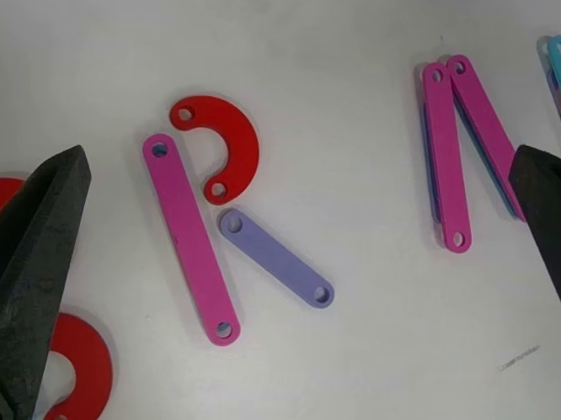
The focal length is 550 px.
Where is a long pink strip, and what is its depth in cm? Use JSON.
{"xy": [445, 149], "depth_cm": 36.6}
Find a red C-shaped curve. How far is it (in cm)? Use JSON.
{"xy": [77, 342], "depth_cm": 30.3}
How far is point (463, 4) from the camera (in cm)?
39.5
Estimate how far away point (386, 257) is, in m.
0.361
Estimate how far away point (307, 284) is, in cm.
34.1
